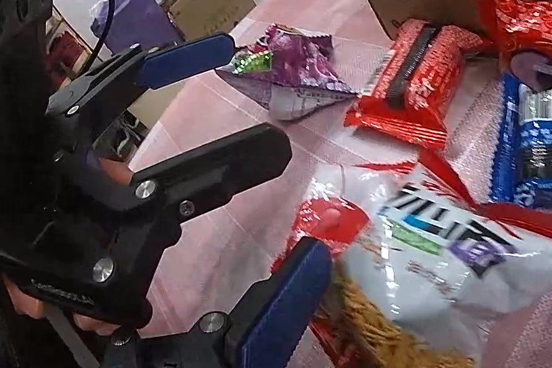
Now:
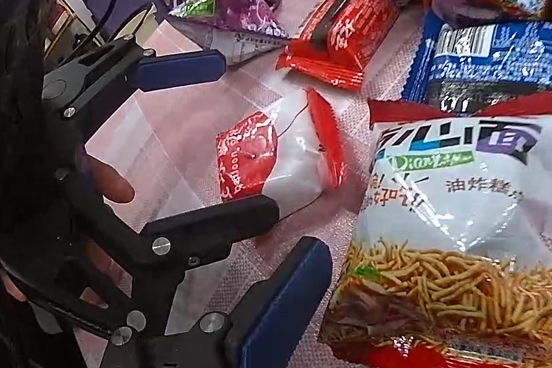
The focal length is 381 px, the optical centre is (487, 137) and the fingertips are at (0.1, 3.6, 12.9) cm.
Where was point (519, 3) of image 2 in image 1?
out of view
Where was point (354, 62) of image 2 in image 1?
[435, 122]
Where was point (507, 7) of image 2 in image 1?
out of view
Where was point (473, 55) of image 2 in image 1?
out of view
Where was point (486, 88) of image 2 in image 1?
out of view
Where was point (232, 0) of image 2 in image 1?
[288, 54]
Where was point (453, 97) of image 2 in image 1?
[550, 161]
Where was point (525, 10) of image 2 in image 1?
out of view
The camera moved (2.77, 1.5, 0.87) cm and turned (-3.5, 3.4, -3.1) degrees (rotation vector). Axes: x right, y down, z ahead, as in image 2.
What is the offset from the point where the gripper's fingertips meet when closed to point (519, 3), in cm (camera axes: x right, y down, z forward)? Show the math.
Same point in image 1: out of view, so can't triangulate
Estimated depth ≈ 13.6 cm
Right of the camera ≈ 1.2 cm
Down from the camera ≈ -5.0 cm
From the fingertips = (right, down, depth) - fingertips = (1.2, -5.0, 13.6) - (0.1, 3.6, 12.9) = (1.1, -8.6, 0.7) cm
Would closing now pinch that exact spot? no
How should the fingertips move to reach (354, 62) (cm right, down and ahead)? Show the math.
Same point in image 1: (435, 122)
Lens distortion: too large to triangulate
Estimated depth ≈ 16.9 cm
Right of the camera ≈ -6.2 cm
Down from the camera ≈ -3.5 cm
From the fingertips = (right, down, depth) - fingertips = (-6.2, -3.5, 16.9) - (0.1, 3.6, 12.9) = (-6.3, -7.1, 4.0) cm
Would closing now pinch that exact spot? no
